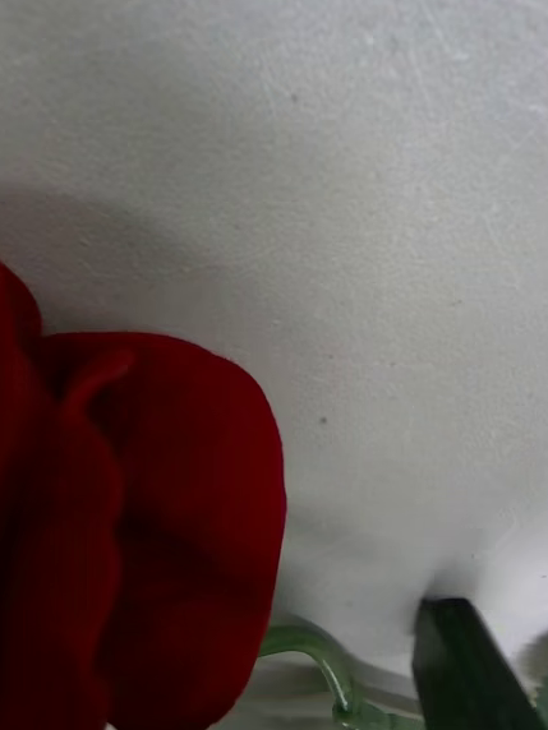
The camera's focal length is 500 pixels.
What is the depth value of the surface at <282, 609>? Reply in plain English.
In camera coordinates, the surface at <282, 609> has a depth of 10 cm.
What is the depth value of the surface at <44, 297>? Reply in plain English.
In camera coordinates, the surface at <44, 297> has a depth of 6 cm.
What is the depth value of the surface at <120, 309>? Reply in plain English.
In camera coordinates, the surface at <120, 309> has a depth of 6 cm.
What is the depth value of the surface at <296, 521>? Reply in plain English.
In camera coordinates, the surface at <296, 521> has a depth of 8 cm.
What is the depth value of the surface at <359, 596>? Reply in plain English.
In camera coordinates, the surface at <359, 596> has a depth of 10 cm.
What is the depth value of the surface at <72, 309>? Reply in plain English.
In camera coordinates, the surface at <72, 309> has a depth of 7 cm.
